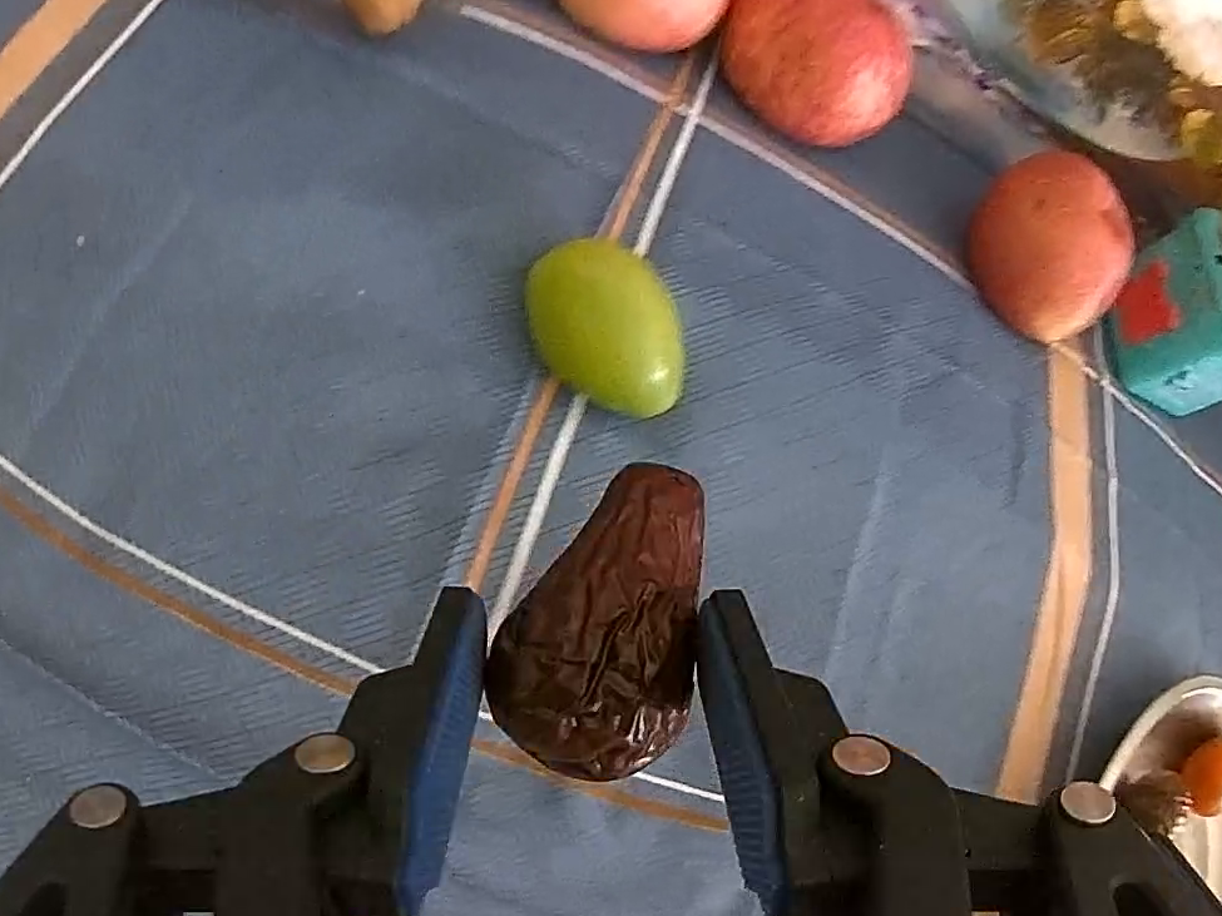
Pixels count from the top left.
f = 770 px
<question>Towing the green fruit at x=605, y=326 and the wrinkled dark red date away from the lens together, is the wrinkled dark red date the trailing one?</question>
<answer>Yes.</answer>
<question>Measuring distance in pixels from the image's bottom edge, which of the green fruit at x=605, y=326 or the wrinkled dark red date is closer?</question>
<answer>The wrinkled dark red date.</answer>
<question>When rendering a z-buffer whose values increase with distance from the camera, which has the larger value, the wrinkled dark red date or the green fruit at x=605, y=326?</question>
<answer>The green fruit.</answer>
